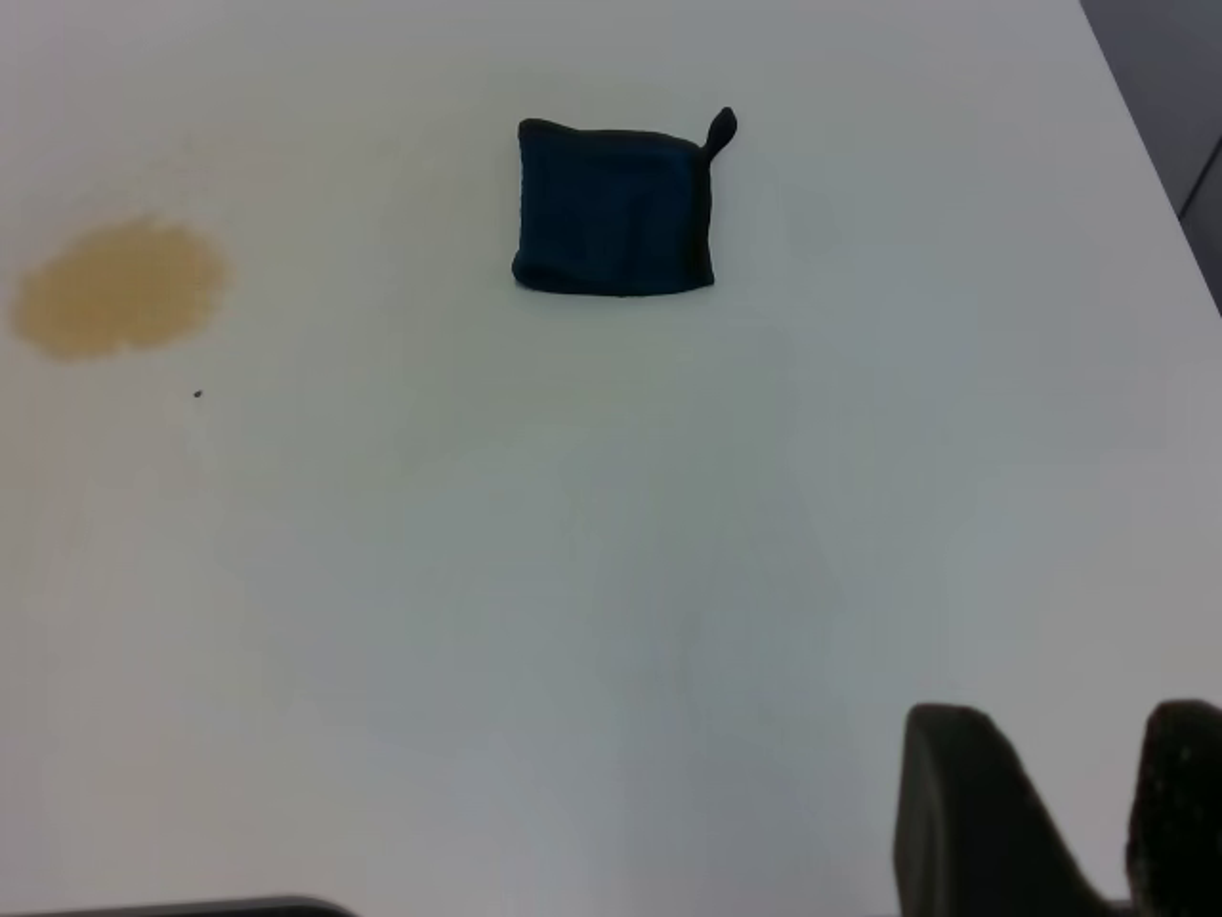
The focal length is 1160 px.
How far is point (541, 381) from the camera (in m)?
0.58
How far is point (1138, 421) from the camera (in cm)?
56.4
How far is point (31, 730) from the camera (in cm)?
48.5
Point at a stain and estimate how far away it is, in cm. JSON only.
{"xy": [117, 287], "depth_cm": 61.3}
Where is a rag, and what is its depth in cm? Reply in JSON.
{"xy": [615, 209], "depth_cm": 63.2}
